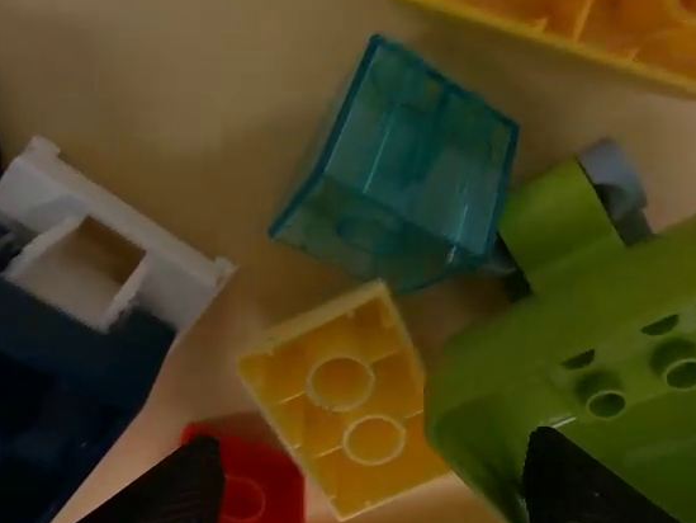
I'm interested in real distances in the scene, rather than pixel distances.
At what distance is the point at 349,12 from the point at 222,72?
2.6 cm

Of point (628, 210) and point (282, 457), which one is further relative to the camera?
point (282, 457)

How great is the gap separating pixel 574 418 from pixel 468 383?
0.104ft

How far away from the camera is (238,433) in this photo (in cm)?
12.4

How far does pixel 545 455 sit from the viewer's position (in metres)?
0.082

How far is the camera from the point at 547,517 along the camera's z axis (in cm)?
8.1

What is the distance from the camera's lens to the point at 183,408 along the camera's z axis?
120 mm

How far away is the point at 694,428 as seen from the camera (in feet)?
0.295

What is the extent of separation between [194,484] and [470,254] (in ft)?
0.195

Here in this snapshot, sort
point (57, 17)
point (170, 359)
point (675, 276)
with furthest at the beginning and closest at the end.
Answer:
point (170, 359) > point (57, 17) > point (675, 276)

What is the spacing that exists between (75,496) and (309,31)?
0.411 feet

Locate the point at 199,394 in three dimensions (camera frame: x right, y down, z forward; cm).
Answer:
(-3.5, 3.2, 11.9)

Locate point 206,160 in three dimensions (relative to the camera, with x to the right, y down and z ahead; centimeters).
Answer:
(-2.8, -2.0, 10.1)

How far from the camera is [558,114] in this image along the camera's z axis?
103 mm

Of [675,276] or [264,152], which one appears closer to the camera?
[675,276]

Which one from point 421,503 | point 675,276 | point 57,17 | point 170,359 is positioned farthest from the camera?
point 421,503

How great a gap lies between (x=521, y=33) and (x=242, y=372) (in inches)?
2.92

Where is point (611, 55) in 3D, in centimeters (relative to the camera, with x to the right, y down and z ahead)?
(4.2, -3.3, 7.8)

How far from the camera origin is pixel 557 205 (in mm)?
91

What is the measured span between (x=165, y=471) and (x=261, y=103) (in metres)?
0.067

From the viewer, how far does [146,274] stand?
0.093m

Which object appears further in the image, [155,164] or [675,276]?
[155,164]

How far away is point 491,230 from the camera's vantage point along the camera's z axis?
0.284ft
